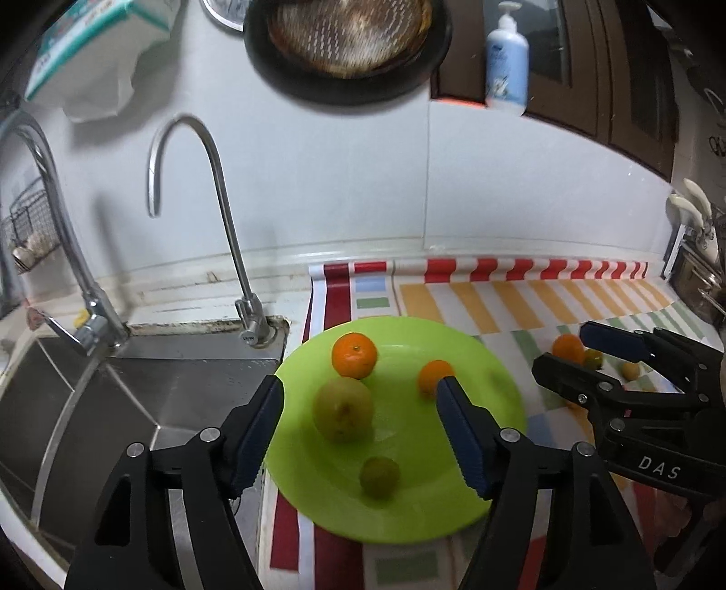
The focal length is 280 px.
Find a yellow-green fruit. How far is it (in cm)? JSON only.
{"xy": [344, 402], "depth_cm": 18.4}
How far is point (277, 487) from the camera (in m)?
0.175
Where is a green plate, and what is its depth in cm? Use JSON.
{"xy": [313, 472], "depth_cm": 17.6}
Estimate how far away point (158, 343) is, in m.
0.327
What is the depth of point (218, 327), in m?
0.347
